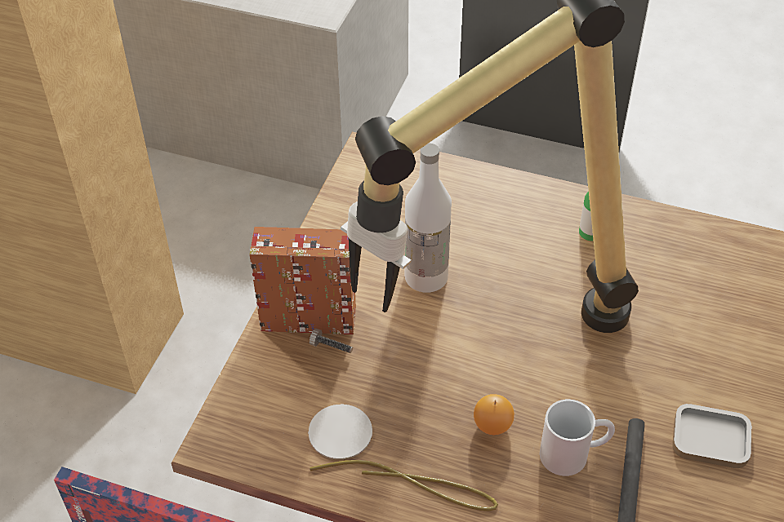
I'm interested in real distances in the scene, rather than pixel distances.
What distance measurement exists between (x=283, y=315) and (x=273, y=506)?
84.5 cm

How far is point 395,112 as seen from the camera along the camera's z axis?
347.9 cm

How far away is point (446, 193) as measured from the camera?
6.065 feet

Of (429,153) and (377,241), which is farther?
(429,153)

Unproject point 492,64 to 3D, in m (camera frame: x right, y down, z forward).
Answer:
(0.126, -0.248, 1.439)

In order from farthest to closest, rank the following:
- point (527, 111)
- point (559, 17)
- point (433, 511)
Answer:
point (527, 111) > point (433, 511) > point (559, 17)

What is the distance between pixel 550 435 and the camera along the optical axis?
1.686 m

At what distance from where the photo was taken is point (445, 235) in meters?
1.891

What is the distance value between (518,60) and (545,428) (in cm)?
56.9

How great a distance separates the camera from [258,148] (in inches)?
126.69

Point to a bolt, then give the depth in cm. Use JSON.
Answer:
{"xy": [324, 340], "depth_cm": 189.0}

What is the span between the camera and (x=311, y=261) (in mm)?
1785

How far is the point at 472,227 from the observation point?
2083 millimetres

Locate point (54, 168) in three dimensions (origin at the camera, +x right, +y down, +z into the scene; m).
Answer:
(-0.660, -0.181, 2.235)

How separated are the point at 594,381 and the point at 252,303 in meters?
1.326

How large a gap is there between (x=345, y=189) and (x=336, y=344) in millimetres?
380

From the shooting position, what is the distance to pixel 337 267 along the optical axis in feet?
5.886

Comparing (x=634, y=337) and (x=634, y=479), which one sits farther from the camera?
(x=634, y=337)
